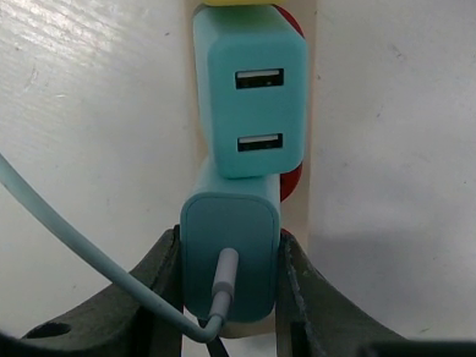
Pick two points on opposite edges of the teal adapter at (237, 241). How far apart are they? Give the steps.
Actual span: about 2.7 cm
Edges: (180, 237), (278, 245)
Span in the image = sqrt((278 - 180)^2 + (245 - 237)^2) = 98 px
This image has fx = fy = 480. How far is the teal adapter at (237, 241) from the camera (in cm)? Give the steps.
Depth = focal length * actual span / span in the image = 480 * 2.7 / 98 = 13.2 cm
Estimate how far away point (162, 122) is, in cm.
20.6
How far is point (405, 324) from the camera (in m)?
0.289
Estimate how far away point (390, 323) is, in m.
0.287
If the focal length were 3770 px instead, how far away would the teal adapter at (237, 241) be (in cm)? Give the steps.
Depth = focal length * actual span / span in the image = 3770 * 2.7 / 98 = 103.9 cm
